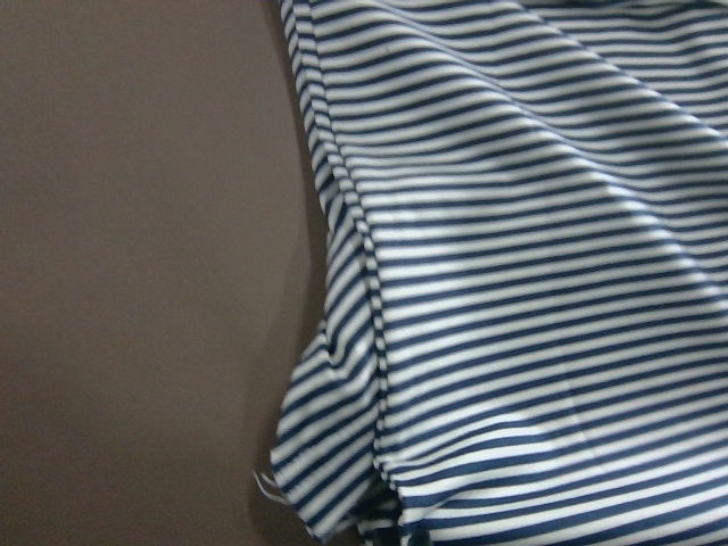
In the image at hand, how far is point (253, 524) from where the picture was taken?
0.177 meters

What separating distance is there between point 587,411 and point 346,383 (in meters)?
0.101

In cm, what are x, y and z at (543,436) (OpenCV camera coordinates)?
(6.9, 6.2, 20.3)

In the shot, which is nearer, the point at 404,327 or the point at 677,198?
the point at 404,327

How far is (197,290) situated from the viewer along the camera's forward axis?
0.625ft

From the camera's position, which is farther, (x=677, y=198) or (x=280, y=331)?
(x=677, y=198)

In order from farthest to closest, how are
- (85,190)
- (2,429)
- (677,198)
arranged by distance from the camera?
(677,198), (85,190), (2,429)

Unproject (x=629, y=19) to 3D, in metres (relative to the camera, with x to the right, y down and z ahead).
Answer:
(0.126, -0.122, 0.251)

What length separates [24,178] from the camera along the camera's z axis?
0.188 m

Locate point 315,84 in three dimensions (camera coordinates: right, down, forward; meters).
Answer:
(-0.019, -0.076, 0.211)

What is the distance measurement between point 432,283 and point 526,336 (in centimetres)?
4.5

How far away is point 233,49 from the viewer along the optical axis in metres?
0.212

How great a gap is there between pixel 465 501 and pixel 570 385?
0.063 metres

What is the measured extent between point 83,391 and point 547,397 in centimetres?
17.0

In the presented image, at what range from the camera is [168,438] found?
7.03 inches

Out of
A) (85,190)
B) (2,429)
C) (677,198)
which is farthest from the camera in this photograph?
(677,198)

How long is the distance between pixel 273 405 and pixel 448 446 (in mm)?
65

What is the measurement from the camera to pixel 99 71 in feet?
0.658

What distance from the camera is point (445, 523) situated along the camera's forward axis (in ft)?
0.602

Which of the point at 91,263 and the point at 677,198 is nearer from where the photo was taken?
the point at 91,263

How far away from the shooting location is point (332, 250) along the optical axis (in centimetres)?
20.0

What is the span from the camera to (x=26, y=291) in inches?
7.09

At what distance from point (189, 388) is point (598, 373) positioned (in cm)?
15.8
